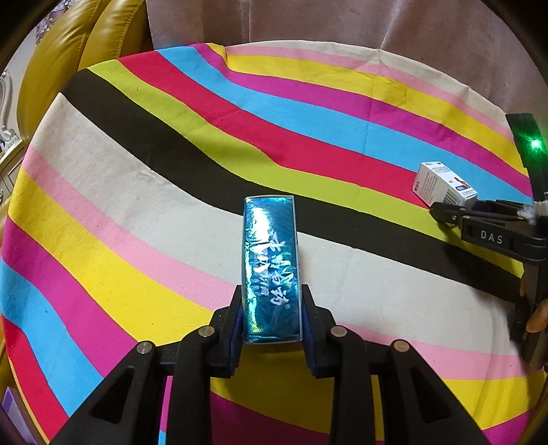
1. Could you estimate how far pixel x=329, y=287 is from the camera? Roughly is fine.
13 centimetres
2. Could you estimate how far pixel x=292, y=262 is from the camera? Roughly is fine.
9 centimetres
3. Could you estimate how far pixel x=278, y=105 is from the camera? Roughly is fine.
27 centimetres
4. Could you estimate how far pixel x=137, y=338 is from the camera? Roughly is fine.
11 centimetres
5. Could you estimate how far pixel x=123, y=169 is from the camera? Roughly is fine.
16 centimetres
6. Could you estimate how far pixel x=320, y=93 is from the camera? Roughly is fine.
26 centimetres
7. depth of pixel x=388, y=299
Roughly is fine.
12 centimetres
